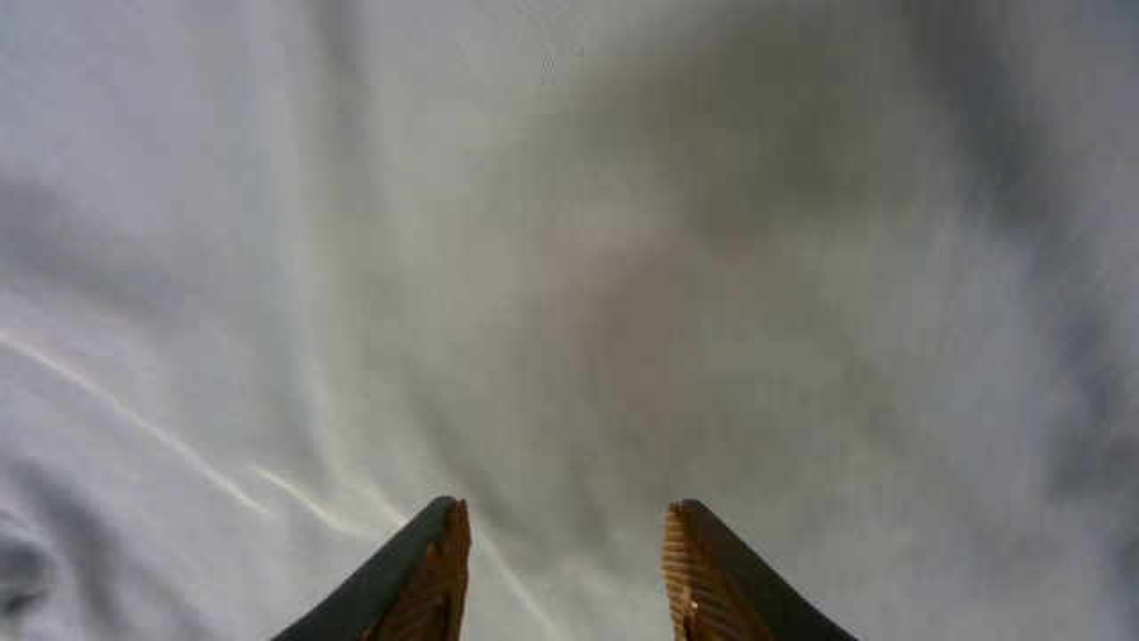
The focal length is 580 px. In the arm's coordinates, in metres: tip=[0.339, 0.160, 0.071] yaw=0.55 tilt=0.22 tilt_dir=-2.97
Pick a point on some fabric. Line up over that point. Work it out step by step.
Fabric: at (572, 260)
Where the gripper would land: (619, 353)
Gap right in the image ≈ -0.013 m
Gap up in the image ≈ 0.026 m
Image right, in the arm's axes = (cos(yaw), sin(yaw)) = (cos(0.55), sin(0.55)) = (0.853, 0.523)
Image up, in the arm's axes = (-sin(yaw), cos(yaw)) = (-0.523, 0.853)
Move = gap right × image right + gap up × image up = -0.013 × (0.853, 0.523) + 0.026 × (-0.523, 0.853) = (-0.025, 0.015) m
Goal = tip + move = (0.339, 0.160) + (-0.025, 0.015) = (0.314, 0.175) m
Distance to move = √((-0.025)² + 0.015²) = 0.029 m
Lined up before the move (within 0.02 m)? 0.029 ≥ 0.02, so no
